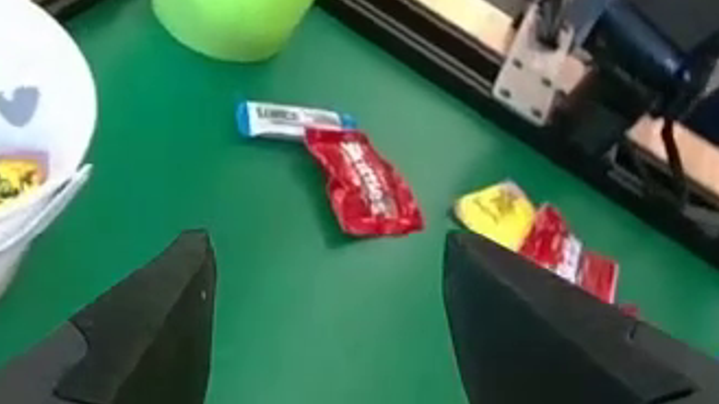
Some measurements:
Determine whether the spot at pixel (521, 46) is positioned farther from the camera than the spot at pixel (392, 398). True or false?
true
The spot at pixel (79, 112) or the spot at pixel (582, 322): which one is farther away from the camera?
spot at pixel (79, 112)
Distance from the spot at pixel (575, 101) to the spot at pixel (79, 112)? Measure in cm.
42.8
Distance of the spot at pixel (575, 101) from the lens? Measure in cm.
59.6
What's the depth of the spot at pixel (44, 129) in this frame? Measure in cm.
32.1
